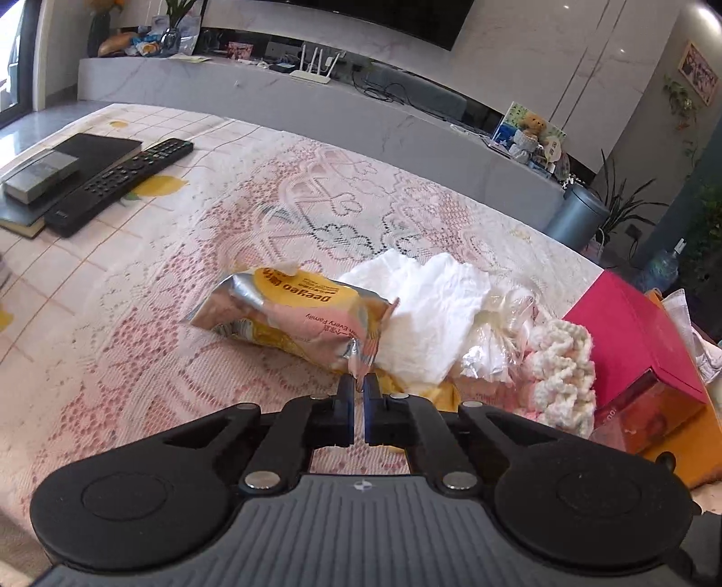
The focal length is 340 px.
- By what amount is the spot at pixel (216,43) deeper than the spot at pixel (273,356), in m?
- 1.167 meters
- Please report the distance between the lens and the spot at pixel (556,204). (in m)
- 1.591 meters
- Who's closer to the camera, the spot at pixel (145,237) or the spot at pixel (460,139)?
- The spot at pixel (145,237)
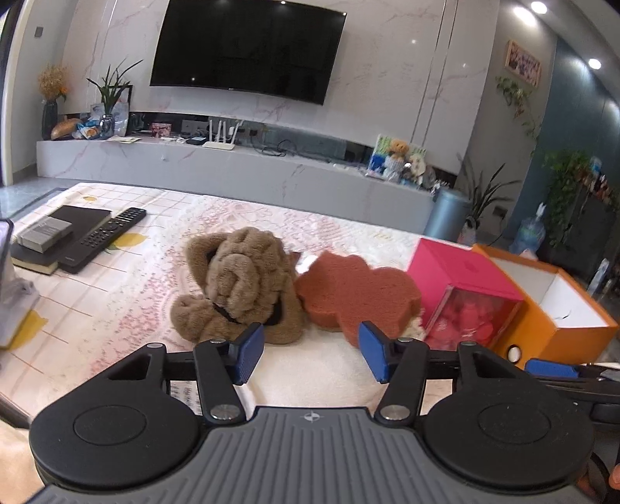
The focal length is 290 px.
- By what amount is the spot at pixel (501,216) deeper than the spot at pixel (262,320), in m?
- 1.958 meters
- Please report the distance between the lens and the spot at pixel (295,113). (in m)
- 1.763 meters
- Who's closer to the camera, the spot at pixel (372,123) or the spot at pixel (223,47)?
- The spot at pixel (223,47)
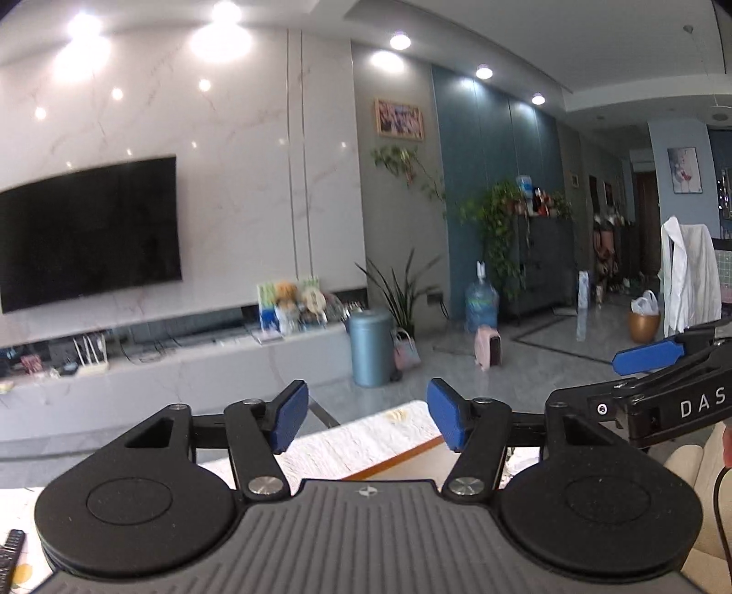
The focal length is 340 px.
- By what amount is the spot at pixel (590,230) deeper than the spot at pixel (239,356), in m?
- 2.152 meters
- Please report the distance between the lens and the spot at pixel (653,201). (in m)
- 3.706 meters
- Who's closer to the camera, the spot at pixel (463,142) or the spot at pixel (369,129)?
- The spot at pixel (369,129)
